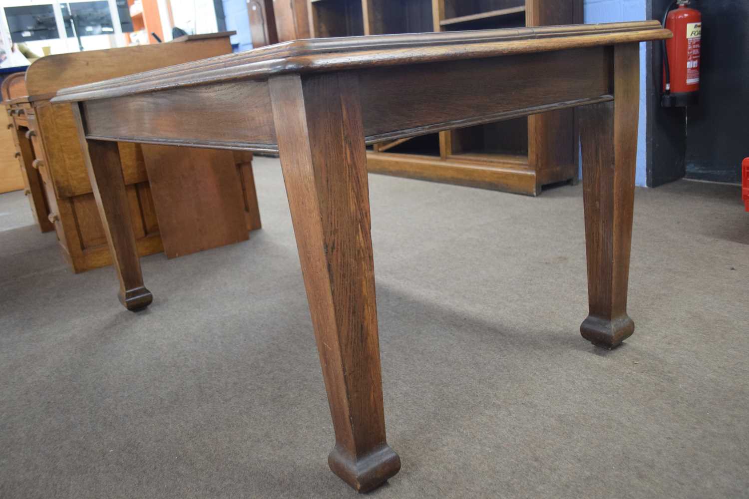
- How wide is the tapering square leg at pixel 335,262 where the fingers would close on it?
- ~0.11 m
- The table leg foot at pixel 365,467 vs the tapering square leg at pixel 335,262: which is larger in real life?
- the tapering square leg
